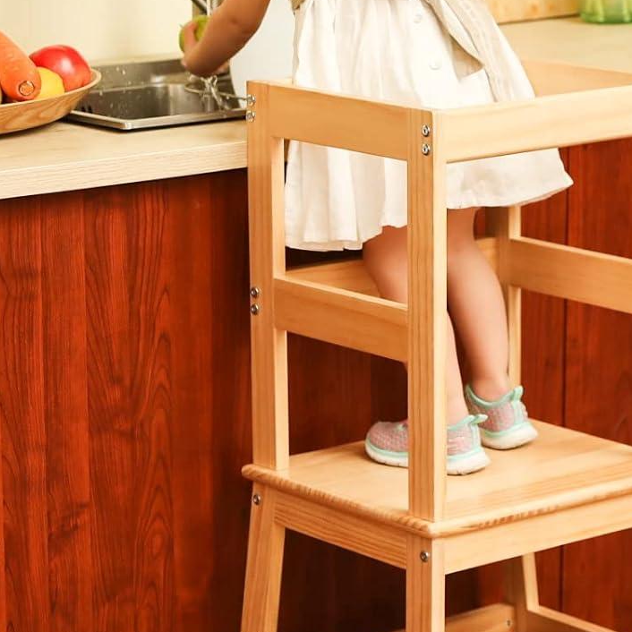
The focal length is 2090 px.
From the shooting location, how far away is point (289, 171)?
2.27 meters

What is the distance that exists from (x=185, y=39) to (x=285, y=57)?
0.63ft

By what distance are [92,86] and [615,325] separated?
29.9 inches

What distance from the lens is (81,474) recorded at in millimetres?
2269

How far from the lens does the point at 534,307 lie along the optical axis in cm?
263

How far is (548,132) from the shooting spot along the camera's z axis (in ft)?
6.81

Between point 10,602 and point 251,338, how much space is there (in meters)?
0.39

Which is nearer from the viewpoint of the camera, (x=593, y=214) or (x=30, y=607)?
(x=30, y=607)

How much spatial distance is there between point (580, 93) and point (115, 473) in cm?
66

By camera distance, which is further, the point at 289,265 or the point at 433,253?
the point at 289,265

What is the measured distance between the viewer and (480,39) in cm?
228

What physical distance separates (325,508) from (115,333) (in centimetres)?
30

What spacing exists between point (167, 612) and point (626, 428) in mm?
718

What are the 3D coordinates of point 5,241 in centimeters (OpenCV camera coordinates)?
(-32, -8, 216)

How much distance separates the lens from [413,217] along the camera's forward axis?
203cm

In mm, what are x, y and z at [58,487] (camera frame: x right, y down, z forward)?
(-276, 184, 2255)

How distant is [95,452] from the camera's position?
227cm

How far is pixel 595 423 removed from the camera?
2726 millimetres

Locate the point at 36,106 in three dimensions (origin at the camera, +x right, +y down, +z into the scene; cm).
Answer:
(-31, -23, 231)

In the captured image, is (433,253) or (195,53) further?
(195,53)

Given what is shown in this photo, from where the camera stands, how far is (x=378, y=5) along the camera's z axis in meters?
2.28
